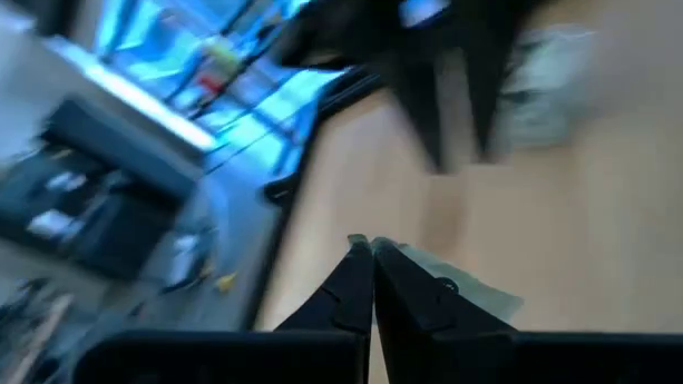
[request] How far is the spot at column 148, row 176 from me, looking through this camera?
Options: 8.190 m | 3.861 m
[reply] 3.861 m
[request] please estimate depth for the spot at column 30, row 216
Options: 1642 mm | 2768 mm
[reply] 2768 mm
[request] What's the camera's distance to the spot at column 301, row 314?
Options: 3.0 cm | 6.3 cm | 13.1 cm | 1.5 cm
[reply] 6.3 cm
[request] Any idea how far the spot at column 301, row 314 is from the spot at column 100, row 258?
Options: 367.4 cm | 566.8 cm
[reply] 367.4 cm
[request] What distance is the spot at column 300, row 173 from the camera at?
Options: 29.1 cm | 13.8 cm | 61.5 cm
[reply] 61.5 cm
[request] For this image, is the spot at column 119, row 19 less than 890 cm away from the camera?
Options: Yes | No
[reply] Yes
